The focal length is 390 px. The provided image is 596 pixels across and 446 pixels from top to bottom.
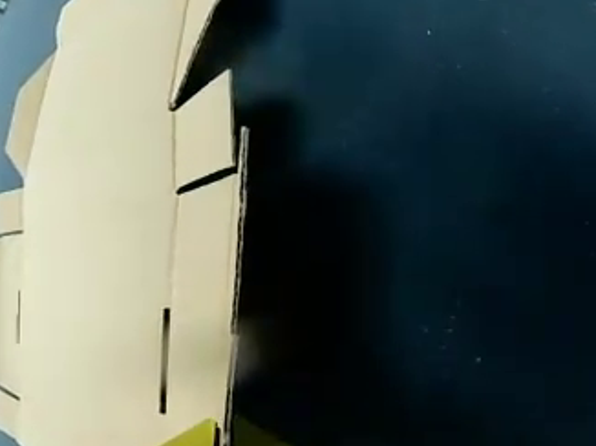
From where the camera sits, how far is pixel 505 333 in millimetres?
106

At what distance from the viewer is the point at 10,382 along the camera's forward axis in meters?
0.22

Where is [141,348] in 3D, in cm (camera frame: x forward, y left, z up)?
(14.2, 6.3, -5.1)

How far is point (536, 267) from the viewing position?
4.17 inches

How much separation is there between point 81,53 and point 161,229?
0.534 ft

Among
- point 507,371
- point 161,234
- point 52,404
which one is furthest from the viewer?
point 52,404

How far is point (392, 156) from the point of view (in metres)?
0.13

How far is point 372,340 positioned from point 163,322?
0.257ft

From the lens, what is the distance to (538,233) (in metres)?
0.11

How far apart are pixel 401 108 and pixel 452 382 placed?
0.10 metres

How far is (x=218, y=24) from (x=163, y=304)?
0.15m

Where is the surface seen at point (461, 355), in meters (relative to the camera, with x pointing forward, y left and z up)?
(0.111, -0.054, -0.040)

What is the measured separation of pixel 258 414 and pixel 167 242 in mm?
77

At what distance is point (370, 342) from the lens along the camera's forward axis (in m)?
0.12

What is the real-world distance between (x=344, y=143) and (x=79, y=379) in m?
0.17

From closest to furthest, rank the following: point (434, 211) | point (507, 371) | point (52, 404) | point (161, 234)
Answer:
point (507, 371) → point (434, 211) → point (161, 234) → point (52, 404)

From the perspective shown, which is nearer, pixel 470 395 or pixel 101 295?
pixel 470 395

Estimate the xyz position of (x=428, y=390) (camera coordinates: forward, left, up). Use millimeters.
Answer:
(113, -45, -52)

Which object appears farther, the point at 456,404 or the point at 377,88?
the point at 377,88

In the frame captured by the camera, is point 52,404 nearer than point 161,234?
No

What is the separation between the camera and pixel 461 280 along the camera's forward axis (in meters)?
0.12

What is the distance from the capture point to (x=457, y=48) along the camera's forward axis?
0.423 feet

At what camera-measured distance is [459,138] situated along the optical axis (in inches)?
4.89
